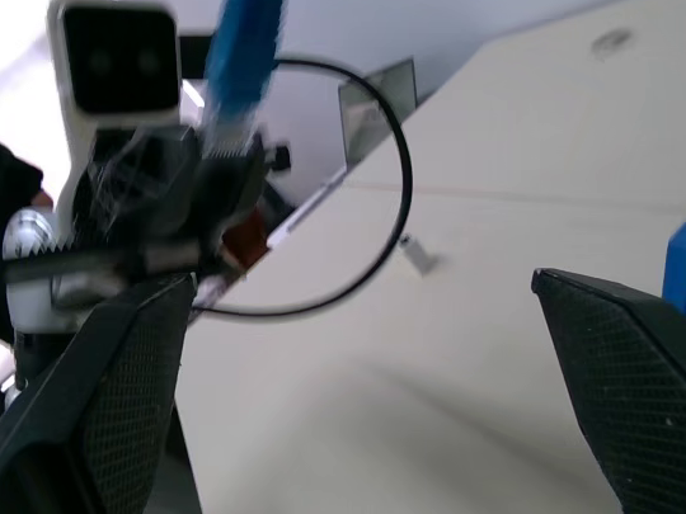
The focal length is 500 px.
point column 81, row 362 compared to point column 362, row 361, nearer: Point column 81, row 362
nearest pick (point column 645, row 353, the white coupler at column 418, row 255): Point column 645, row 353
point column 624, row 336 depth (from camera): 7.6 cm
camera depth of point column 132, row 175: 15.9 cm
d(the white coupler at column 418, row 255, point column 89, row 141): 31.7 cm
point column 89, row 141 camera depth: 17.2 cm
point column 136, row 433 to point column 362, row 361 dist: 34.7 cm
